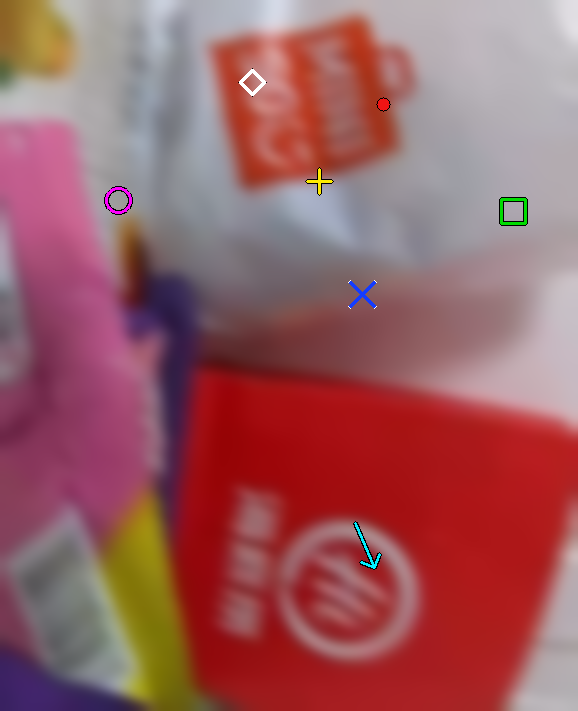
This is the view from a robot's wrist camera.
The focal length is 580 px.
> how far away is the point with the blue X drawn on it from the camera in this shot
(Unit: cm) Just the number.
31.4
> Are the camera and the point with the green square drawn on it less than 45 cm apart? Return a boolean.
True
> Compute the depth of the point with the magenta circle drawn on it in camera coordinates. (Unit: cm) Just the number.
32.0
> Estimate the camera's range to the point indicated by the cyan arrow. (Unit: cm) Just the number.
31.1
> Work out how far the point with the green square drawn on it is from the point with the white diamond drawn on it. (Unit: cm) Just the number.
14.6
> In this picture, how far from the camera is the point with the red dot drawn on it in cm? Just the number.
26.5
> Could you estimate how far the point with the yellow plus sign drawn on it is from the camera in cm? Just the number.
28.4
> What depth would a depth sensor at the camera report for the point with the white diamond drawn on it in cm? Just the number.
28.7
